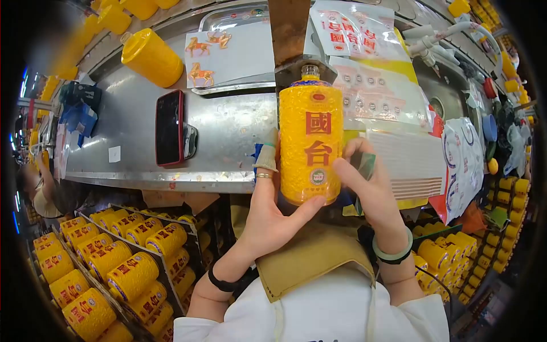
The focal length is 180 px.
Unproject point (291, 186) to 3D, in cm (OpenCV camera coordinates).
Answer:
(1.6, 2.7, 22.4)

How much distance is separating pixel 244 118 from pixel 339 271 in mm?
311

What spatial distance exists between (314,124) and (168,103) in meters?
0.34

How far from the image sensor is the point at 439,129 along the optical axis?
31.3 centimetres

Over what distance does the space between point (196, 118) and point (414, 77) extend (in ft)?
1.78

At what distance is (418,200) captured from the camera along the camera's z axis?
1.029 feet

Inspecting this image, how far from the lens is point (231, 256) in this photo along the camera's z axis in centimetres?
22.6

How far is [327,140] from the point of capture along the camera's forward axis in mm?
198

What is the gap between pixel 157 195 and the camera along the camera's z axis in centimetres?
60.3

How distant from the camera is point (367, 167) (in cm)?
20.4

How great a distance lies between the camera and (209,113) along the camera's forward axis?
33.8 centimetres

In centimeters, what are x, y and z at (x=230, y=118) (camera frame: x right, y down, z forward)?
(-9.7, -9.4, 33.6)

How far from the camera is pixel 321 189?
0.693ft

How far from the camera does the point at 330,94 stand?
0.19 metres

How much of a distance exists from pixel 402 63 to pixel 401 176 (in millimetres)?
294

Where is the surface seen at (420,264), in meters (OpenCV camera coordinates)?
(0.493, 0.344, 0.382)
